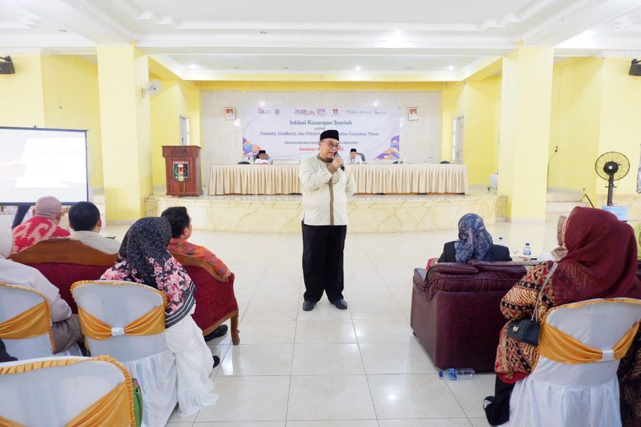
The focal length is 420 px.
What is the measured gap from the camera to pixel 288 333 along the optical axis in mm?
3062

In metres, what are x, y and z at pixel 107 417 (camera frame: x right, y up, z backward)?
(-0.51, -0.48, -1.01)

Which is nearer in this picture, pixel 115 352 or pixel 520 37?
pixel 115 352

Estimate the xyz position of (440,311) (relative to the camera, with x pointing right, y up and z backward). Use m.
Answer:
(0.66, -0.54, -2.33)

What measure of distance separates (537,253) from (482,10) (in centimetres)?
385

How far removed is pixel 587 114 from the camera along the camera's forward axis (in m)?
9.23

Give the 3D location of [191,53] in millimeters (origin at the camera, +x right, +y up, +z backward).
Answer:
(-2498, 3098, -8203)

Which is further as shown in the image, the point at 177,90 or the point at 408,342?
the point at 177,90

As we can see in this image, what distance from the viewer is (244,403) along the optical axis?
7.07 feet

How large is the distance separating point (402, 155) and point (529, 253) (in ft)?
29.4

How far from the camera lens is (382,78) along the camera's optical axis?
36.9ft

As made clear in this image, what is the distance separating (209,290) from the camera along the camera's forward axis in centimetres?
250

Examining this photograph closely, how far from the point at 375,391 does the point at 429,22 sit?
6739mm

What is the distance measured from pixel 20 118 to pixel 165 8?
3.93 metres

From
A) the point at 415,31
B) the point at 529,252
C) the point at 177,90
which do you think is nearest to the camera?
the point at 529,252

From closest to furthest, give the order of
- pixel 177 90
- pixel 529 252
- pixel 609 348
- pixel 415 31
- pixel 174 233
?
pixel 609 348 → pixel 174 233 → pixel 529 252 → pixel 415 31 → pixel 177 90

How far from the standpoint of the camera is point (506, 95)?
829cm

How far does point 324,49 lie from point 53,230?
620cm

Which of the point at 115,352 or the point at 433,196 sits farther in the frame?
the point at 433,196

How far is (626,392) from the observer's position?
1.78 meters

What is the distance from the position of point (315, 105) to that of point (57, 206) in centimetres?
977

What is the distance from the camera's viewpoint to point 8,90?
800 cm

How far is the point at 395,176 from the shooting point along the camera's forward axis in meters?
8.56
